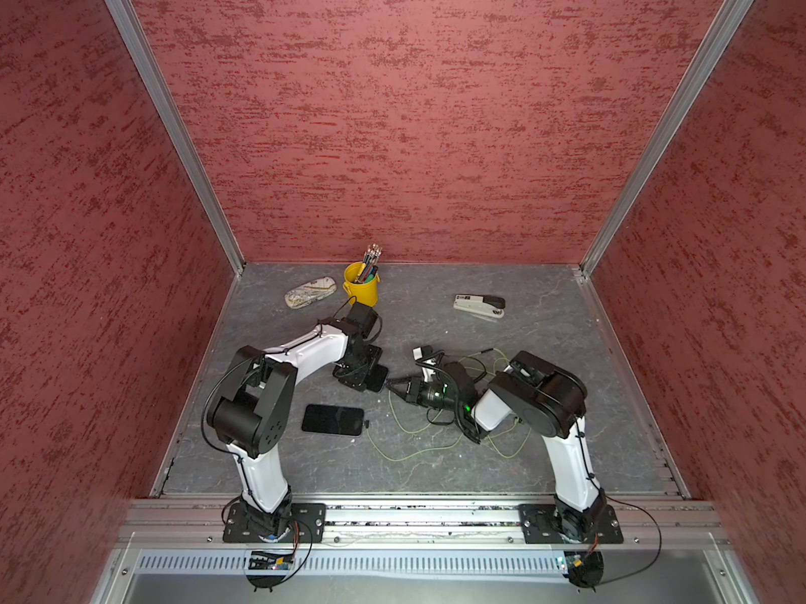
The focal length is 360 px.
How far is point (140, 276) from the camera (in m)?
0.798
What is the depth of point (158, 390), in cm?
86.4
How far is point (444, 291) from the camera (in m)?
1.174
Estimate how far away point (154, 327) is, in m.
0.843
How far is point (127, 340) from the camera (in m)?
0.760
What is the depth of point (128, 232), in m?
0.759
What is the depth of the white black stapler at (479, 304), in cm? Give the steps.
Opposite edges: (454, 300), (504, 308)
Physical span ≈ 14.8 cm
Span in the image = sqrt((504 - 454)^2 + (308 - 300)^2) = 51 px
Distance = focal length * physical span / span in the image = 360 * 14.8 / 51 = 104.5 cm
